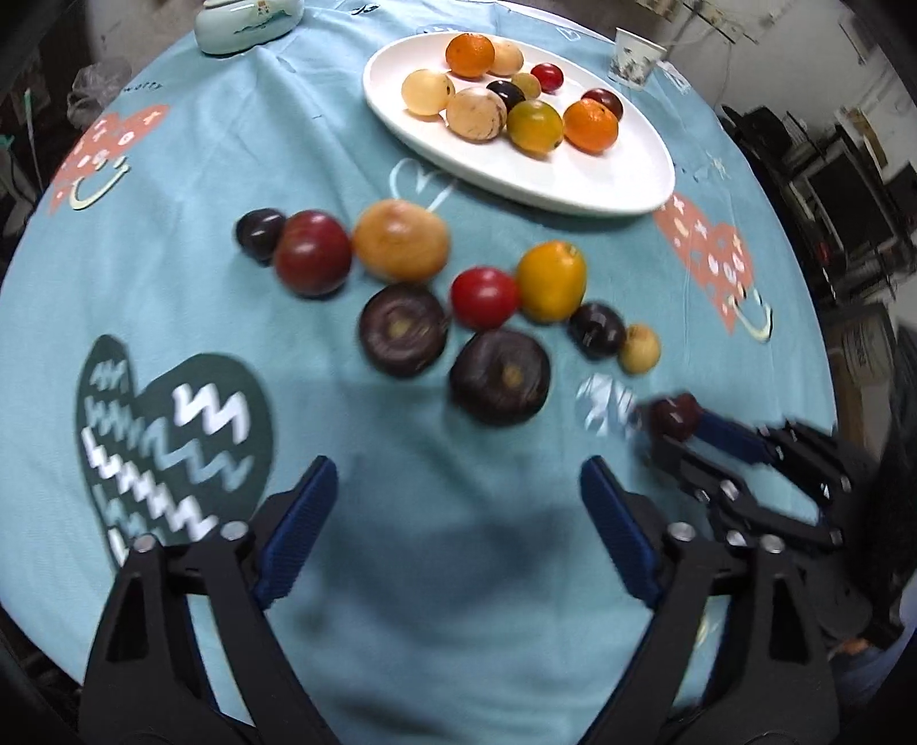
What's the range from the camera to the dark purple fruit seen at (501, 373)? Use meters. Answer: 0.146 meters
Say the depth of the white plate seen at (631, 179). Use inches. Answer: 9.0 inches
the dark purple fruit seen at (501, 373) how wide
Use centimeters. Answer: 4.3 centimeters
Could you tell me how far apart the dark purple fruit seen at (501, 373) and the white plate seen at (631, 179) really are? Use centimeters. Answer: 21.0 centimeters
